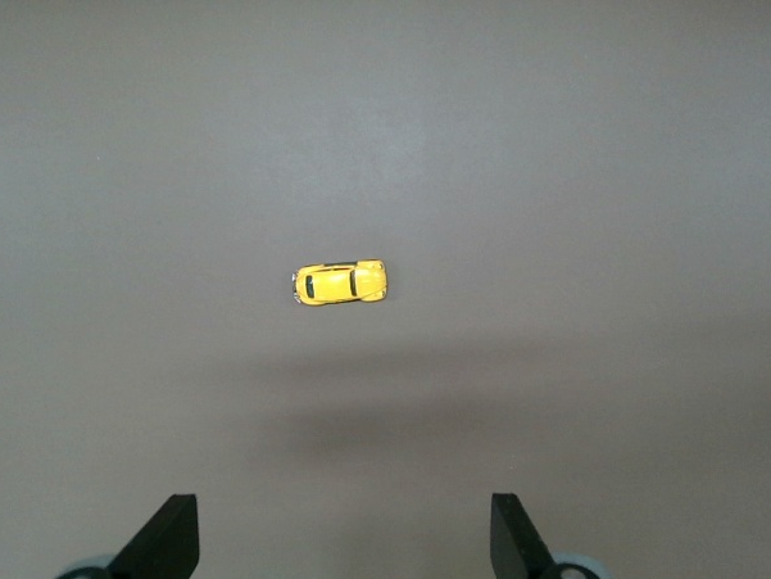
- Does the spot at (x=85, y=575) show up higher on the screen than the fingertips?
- Nope.
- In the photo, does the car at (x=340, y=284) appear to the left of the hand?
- Yep
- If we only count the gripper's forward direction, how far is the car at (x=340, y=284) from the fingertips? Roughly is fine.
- 16 in in the pointing direction.
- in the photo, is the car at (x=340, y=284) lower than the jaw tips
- Nope.
